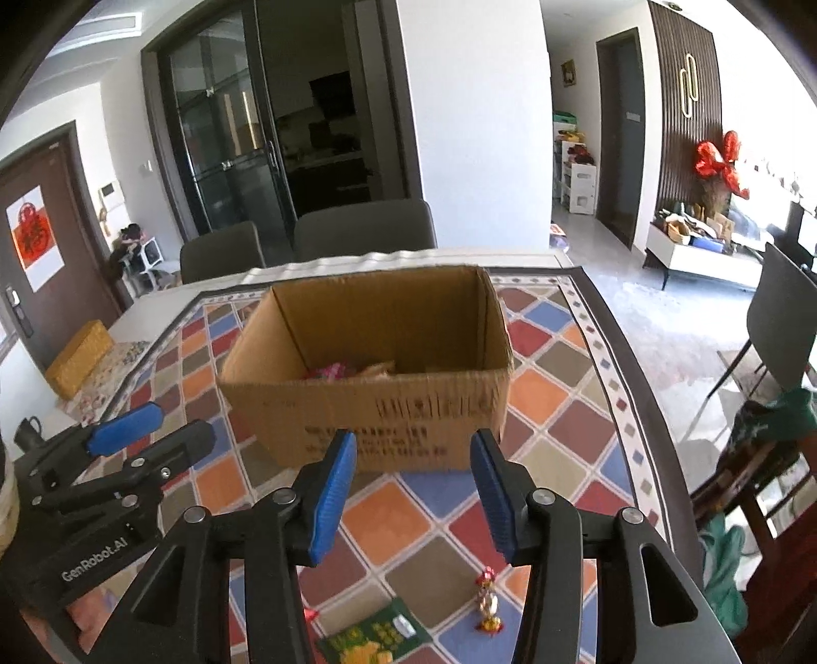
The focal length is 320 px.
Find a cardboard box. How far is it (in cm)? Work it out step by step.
Location: (438, 321)
Edges: (362, 273), (367, 469)
Span in the image = √((367 − 362)² + (469 − 273)²) = 196 px
True span ≈ 19.7 cm
Depth = focal length × true span / span in the image = 320 × 19.7 / 196 = 32.2 cm
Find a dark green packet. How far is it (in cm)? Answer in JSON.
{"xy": [395, 618], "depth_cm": 18.7}
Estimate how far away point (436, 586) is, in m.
0.216
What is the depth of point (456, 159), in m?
1.175
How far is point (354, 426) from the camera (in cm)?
24.1
